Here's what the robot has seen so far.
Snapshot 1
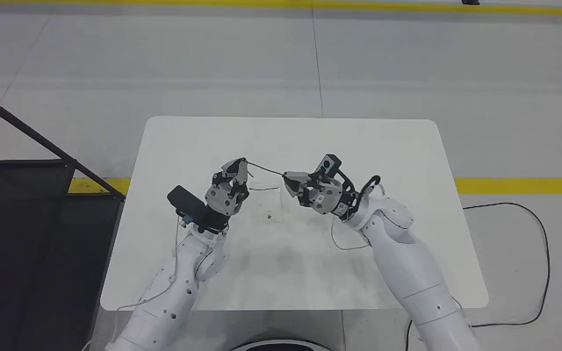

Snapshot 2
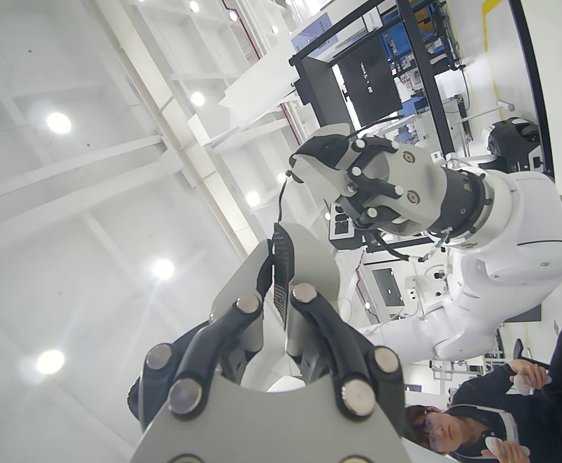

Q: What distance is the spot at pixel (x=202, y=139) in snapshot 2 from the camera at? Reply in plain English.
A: Around 2.85 m.
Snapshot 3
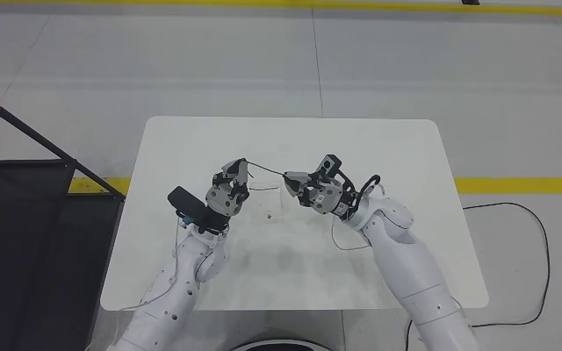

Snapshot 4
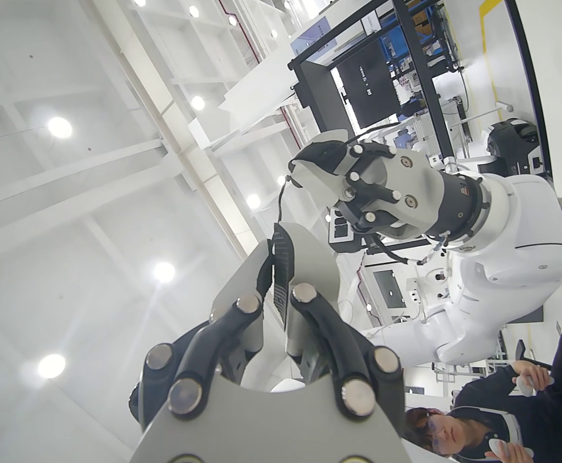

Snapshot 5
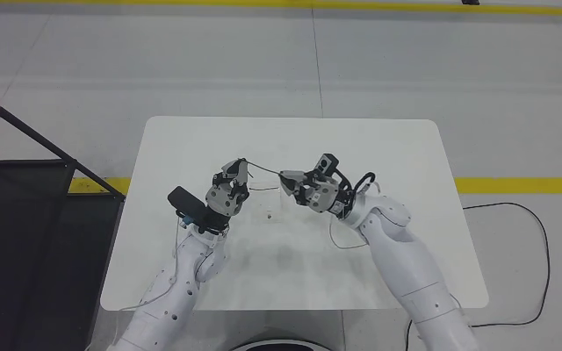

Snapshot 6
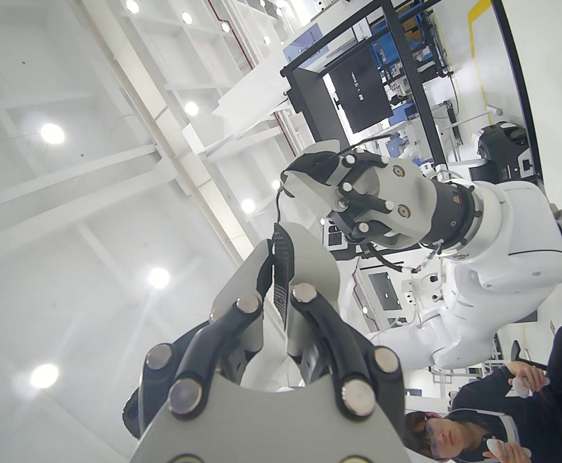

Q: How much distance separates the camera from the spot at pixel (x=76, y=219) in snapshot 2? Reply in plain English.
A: The camera is 2.35 m from the spot at pixel (x=76, y=219) in snapshot 2.
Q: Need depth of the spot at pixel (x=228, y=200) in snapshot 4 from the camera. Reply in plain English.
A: It's roughly 3.16 m from the lens.
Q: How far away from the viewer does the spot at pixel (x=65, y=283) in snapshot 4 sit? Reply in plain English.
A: Close to 2.22 m.
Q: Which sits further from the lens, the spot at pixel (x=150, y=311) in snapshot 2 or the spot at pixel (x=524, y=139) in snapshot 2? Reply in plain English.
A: The spot at pixel (x=150, y=311) in snapshot 2.
